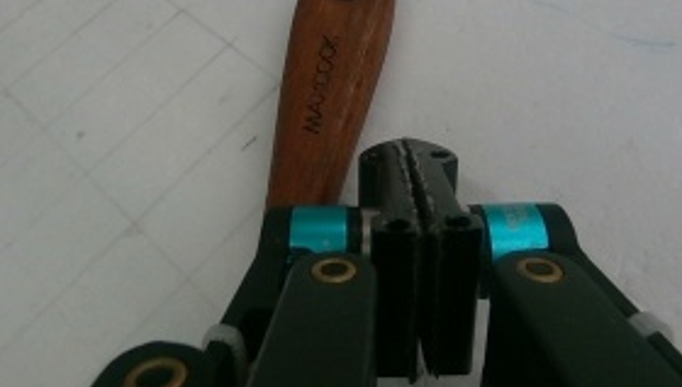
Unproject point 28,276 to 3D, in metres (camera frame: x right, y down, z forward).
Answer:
(-0.068, 0.018, 0.115)

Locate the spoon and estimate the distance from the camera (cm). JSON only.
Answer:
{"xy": [330, 59], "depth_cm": 11.5}

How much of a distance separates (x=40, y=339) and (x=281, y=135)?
2.55 inches

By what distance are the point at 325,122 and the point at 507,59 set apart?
4.6cm

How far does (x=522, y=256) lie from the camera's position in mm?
72

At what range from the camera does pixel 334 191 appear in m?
0.10

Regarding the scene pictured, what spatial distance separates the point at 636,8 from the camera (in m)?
0.12

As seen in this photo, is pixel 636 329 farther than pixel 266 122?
No

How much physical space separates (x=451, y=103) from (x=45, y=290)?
0.10 metres

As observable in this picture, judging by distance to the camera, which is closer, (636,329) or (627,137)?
(636,329)

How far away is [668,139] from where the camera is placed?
109mm

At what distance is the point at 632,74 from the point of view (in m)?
0.12

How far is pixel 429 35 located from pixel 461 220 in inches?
2.62

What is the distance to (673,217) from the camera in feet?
0.34

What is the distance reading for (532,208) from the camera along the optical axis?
0.268ft

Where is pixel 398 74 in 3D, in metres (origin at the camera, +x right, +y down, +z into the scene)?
(0.014, -0.028, 0.123)

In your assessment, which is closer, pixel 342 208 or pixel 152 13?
pixel 342 208

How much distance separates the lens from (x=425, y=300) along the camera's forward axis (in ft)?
0.26
